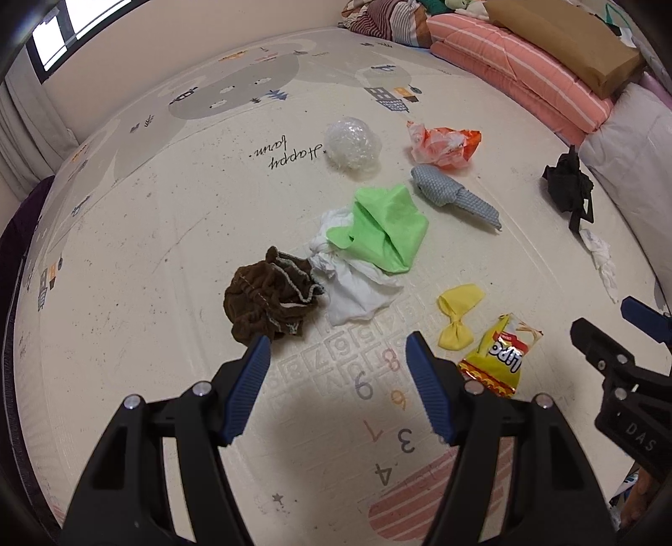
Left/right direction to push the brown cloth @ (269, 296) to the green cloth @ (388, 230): right.
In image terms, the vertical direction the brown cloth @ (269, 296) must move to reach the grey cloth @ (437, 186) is up.
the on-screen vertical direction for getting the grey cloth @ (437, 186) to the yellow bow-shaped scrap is down
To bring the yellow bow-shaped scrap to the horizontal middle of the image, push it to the left.
